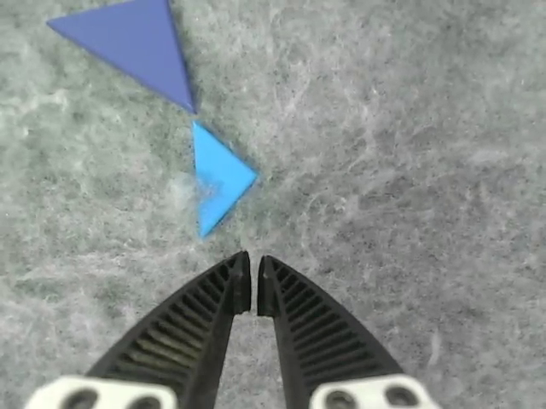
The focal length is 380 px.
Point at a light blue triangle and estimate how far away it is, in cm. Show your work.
Pixel: (217, 179)
Endpoints: (197, 179), (256, 175)
Span in pixels = sqrt((256 - 197)**2 + (179 - 175)**2) = 59 px
Physical span ~ 2.4 cm
Distance = focal length * physical span / span in pixels = 380 * 2.4 / 59 = 15.5 cm
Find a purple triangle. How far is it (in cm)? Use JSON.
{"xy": [137, 43], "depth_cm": 15.4}
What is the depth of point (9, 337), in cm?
16.2
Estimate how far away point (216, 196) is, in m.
0.157
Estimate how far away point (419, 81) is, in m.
0.164
